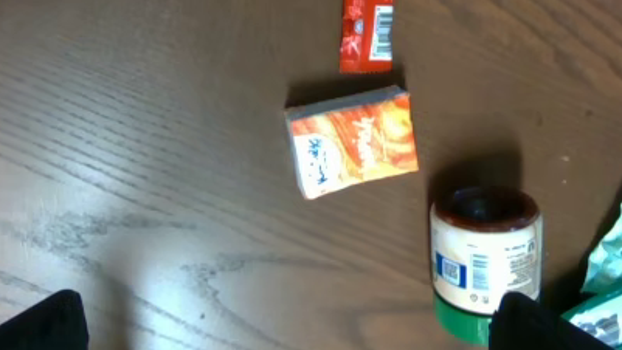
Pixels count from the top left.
the small orange box seen at 351,133 vs the green lid seen at 464,325 nearest fingers	the small orange box
the red stick pack seen at 365,31 forward separation from fingertips along the gripper's pointing direction	22.7 cm
the red stick pack seen at 365,31 L/R of the fingertips	right
